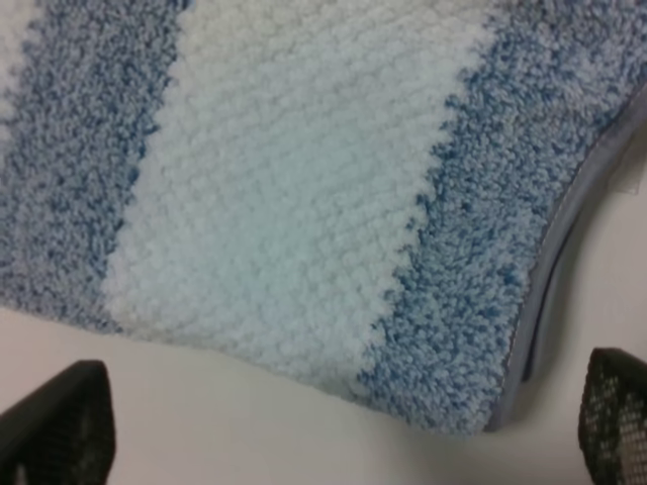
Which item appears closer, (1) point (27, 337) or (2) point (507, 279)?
(2) point (507, 279)

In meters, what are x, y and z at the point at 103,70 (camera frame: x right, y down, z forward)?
(-0.072, -0.056, 0.201)

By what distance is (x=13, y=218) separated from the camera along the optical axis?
21.1 cm

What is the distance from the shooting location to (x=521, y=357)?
19.1cm

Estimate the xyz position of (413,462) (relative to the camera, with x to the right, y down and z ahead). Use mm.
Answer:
(35, 86, 245)

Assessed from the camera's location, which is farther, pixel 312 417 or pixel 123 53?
pixel 312 417

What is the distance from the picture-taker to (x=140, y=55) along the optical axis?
0.651 ft

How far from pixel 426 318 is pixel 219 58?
0.105 m

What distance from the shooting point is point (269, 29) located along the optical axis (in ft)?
0.635

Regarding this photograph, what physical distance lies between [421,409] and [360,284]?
0.143 ft

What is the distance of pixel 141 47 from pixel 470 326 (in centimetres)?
13.7

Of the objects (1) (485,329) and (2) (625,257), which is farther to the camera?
(2) (625,257)

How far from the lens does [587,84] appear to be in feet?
0.588

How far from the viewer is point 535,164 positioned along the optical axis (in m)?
0.194

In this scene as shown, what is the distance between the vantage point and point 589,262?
0.736 ft

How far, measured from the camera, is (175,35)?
0.196 metres

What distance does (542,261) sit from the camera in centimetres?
19.7

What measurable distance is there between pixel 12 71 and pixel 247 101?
8.0 cm

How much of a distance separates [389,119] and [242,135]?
0.156 ft

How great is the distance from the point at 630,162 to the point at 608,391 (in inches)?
5.36

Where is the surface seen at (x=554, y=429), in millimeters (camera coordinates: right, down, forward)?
(87, 71, 237)
